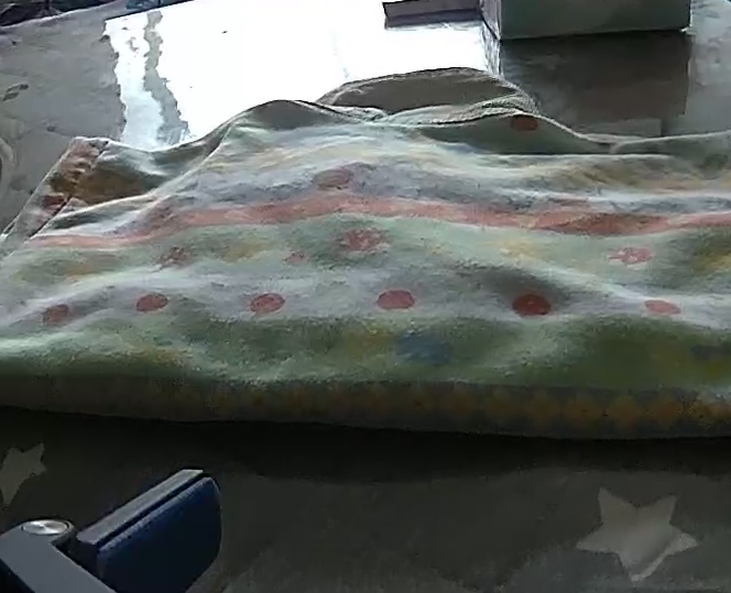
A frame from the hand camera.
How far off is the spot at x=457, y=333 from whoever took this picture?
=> about 20.8 cm
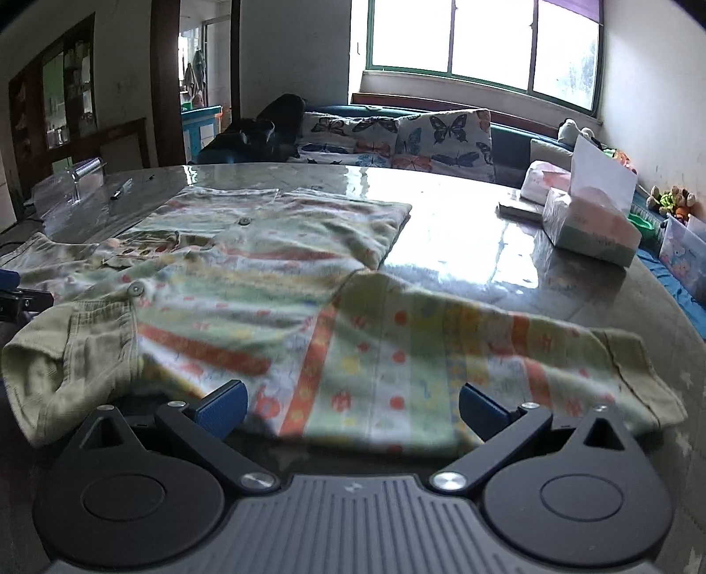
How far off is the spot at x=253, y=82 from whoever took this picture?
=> about 180.3 cm
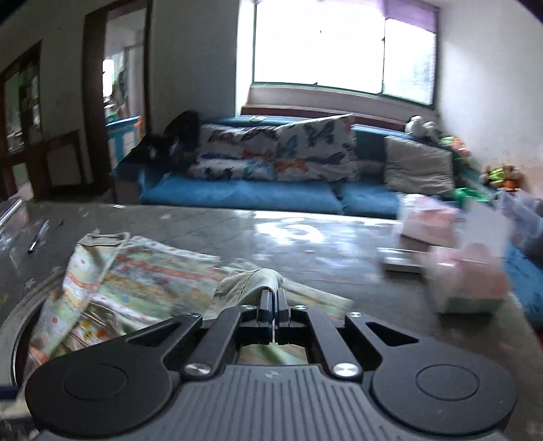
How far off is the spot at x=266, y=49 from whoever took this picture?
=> about 211.0 cm
